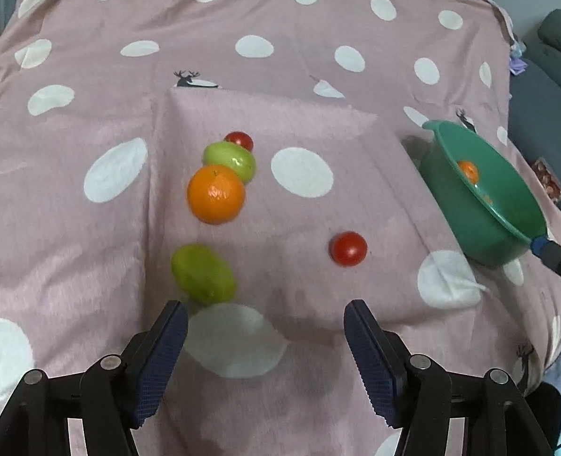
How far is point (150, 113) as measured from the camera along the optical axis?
0.839 ft

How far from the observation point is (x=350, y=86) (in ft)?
1.53

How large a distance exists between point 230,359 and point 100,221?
13.9cm

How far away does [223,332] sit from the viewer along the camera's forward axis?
177 millimetres

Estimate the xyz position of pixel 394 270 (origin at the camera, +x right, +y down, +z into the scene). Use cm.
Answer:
(10.4, 3.9, 25.0)

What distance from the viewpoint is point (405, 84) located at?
0.54m

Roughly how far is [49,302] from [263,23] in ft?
1.82

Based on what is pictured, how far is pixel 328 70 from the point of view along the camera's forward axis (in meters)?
0.48

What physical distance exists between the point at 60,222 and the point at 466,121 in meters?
0.76

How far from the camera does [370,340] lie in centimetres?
8.9

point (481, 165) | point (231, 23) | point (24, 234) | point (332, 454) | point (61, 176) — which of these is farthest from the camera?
point (231, 23)

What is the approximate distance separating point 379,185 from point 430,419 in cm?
27.6

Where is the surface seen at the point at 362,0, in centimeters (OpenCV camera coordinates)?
(19.3, -51.7, 49.5)

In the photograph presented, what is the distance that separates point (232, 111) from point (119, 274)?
0.713ft

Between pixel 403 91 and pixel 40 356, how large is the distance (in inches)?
27.06

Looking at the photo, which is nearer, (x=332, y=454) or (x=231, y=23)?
(x=332, y=454)

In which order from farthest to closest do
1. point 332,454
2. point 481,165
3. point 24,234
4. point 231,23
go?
point 231,23 → point 481,165 → point 24,234 → point 332,454

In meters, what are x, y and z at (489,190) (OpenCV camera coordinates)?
(0.328, -0.059, 0.369)

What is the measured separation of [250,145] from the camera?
281mm

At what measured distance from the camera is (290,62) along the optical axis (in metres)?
0.45

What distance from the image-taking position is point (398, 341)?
0.09 metres

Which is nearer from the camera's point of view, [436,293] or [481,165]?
[436,293]

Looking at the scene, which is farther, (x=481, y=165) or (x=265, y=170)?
(x=481, y=165)
